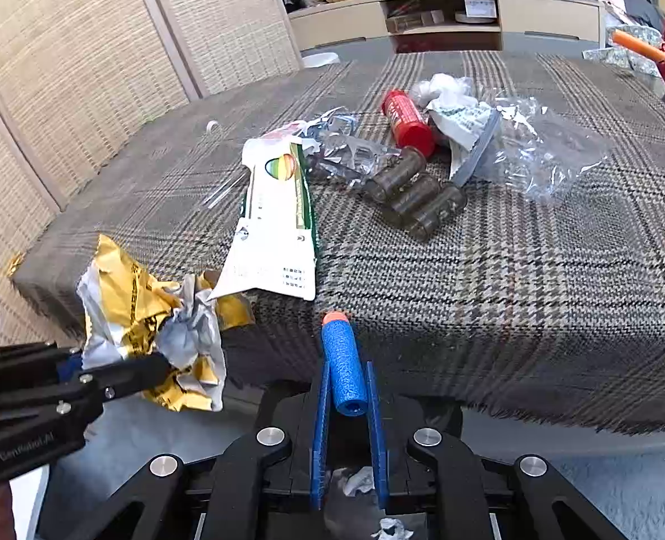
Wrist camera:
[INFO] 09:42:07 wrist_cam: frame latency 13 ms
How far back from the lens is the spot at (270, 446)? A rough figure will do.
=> about 3 inches
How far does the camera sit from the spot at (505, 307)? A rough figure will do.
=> about 6 inches
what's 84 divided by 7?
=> 84 divided by 7 is 12.
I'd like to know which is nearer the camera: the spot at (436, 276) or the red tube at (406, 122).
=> the spot at (436, 276)
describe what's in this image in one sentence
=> A black gripper with blue-lined fingers holds a blue foam dart in front of a plaid-covered surface scattered with wrappers, plastic bags and small tubes, while another black gripper at the left is by a crumpled gold and silver wrapper.
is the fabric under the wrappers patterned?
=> Yes, it's plaid.
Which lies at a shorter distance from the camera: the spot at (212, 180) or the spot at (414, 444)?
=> the spot at (414, 444)
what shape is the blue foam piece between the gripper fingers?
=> It's a cylinder.
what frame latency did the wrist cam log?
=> The logged frame latency was 13 ms.
